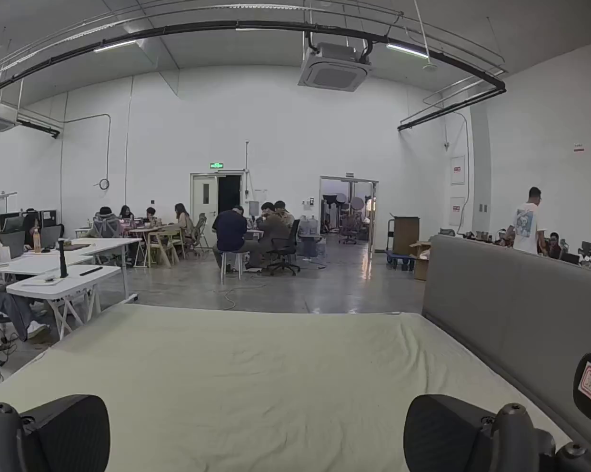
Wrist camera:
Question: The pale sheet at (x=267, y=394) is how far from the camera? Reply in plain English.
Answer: About 0.79 m.

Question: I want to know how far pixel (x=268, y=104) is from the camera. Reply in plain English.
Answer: Pixel (x=268, y=104) sits about 7.04 m away.

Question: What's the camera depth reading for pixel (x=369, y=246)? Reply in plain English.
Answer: Roughly 7.75 m from the viewpoint.

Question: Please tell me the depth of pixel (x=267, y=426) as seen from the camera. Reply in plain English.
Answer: Depth: 0.64 m.

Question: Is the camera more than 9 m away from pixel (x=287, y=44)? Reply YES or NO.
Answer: NO

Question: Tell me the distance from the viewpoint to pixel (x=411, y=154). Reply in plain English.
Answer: The camera is 7.62 m from pixel (x=411, y=154).

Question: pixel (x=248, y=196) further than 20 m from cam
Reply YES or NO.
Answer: NO

